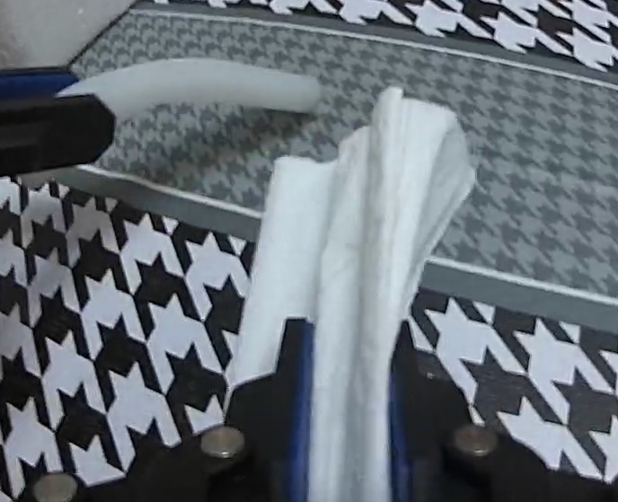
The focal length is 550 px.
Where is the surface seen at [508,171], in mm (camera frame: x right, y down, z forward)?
(65, -25, 169)

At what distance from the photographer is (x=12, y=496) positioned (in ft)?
0.395

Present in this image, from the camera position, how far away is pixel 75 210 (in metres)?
0.178

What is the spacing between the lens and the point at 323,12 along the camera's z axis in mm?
237

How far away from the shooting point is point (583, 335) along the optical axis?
5.23 inches

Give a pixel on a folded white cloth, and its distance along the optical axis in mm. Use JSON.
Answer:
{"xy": [365, 211], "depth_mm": 126}

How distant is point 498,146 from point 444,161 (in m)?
0.046

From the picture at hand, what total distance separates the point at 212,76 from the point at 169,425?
9.8 cm

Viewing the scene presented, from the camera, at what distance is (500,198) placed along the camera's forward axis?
16.2 cm

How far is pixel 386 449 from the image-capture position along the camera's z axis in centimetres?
8.6

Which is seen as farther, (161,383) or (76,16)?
(76,16)

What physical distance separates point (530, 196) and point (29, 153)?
0.143 m

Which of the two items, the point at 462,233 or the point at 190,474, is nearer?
the point at 190,474

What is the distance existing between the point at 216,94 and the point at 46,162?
2.22 inches

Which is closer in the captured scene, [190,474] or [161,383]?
[190,474]

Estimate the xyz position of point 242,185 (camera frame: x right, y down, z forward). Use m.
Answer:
(-0.021, -0.021, 0.176)

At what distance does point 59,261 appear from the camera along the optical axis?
16.4 cm

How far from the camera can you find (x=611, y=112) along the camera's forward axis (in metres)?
0.181
